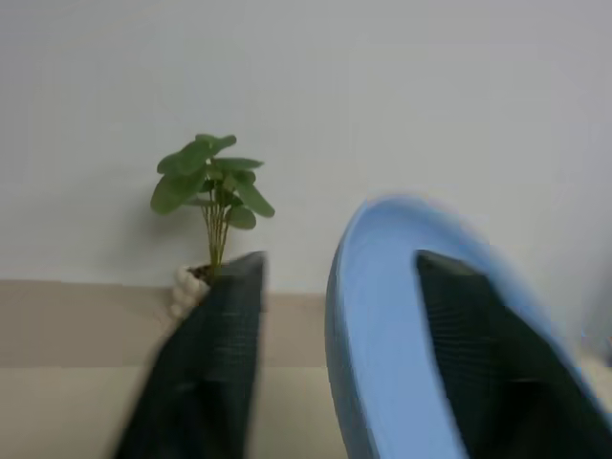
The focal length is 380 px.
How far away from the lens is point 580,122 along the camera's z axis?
804 mm

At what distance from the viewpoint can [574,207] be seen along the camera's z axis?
0.85m

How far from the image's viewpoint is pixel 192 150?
49.3cm

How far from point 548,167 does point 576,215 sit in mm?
147

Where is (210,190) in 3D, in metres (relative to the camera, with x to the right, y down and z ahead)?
(-0.128, -0.053, 0.525)

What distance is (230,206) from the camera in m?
0.54

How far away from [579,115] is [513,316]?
94.8 centimetres

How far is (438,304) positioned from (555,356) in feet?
0.09

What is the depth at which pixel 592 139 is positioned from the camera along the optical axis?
818mm

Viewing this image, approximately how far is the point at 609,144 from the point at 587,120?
0.283ft

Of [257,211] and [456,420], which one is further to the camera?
[257,211]

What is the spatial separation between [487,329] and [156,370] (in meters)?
0.06

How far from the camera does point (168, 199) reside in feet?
1.55

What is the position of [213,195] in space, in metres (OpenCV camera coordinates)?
(-0.126, -0.048, 0.535)

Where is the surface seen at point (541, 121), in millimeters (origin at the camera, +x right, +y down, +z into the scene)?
(497, -224, 785)

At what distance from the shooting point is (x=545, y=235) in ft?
2.78

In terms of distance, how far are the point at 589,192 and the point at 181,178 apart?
2.882ft

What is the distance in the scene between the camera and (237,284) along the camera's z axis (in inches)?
3.08

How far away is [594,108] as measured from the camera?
80.5 centimetres
